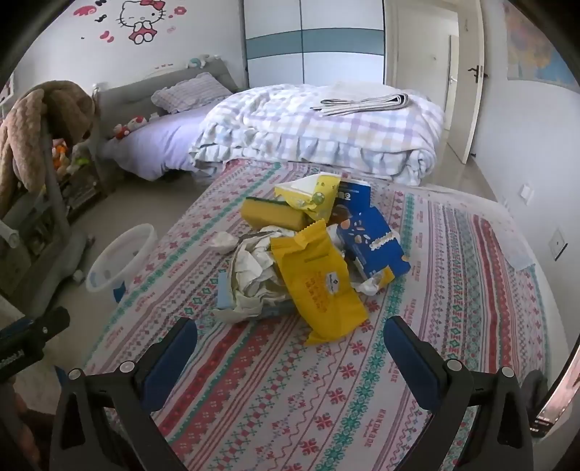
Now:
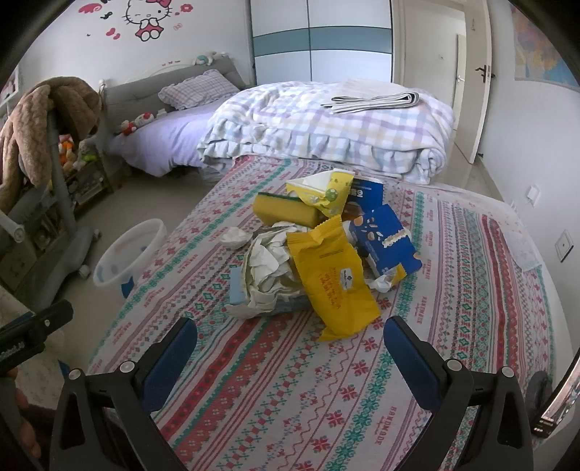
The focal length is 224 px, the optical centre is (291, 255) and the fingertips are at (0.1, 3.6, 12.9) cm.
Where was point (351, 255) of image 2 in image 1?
[337, 259]
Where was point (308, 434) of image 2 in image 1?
[296, 437]
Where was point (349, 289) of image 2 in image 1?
[336, 293]
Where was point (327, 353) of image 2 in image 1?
[314, 356]
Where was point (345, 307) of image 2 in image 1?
[331, 311]
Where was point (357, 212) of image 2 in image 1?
[346, 215]
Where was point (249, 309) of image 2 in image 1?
[236, 314]
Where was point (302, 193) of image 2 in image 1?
[290, 197]
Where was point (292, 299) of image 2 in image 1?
[278, 303]
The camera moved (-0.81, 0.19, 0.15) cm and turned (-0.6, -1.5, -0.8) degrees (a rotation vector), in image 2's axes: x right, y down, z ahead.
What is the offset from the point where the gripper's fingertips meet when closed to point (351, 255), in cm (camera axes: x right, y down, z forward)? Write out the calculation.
In image 1: (337, 259)
Lens distortion: small
Without the rotation = (337, 259) rotated by (0.6, 1.5, 0.8) degrees = (343, 257)
Shift in x = 343 - 351 = -8 px, too small to triangulate
Depth by eye ≈ 20.0 cm
Right of the camera ≈ 5.5 cm
Down from the camera ≈ 0.1 cm
Offset = (right, down, depth) - fingertips = (5.5, 0.1, 20.0) - (0.1, 3.6, 12.9) = (5.4, -3.5, 7.1) cm
Would closing now pinch that exact spot? no
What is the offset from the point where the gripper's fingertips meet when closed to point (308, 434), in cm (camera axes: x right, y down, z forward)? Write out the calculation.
In image 1: (296, 437)
Lens distortion: too large to triangulate
Depth by eye ≈ 14.9 cm
Right of the camera ≈ 1.5 cm
Down from the camera ≈ 15.8 cm
Offset = (right, down, depth) - fingertips = (1.5, 15.8, 14.9) - (0.1, 3.6, 12.9) = (1.4, 12.2, 2.0) cm
Would closing now pinch that exact spot? no
